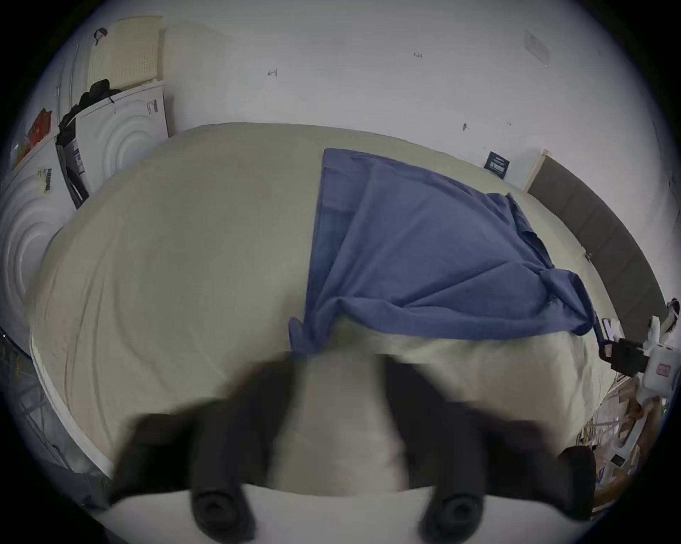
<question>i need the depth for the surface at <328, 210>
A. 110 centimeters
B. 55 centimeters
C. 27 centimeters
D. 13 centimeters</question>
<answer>C</answer>
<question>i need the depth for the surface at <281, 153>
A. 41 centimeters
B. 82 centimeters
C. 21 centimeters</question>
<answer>A</answer>
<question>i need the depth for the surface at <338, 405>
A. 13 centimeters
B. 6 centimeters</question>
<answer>A</answer>
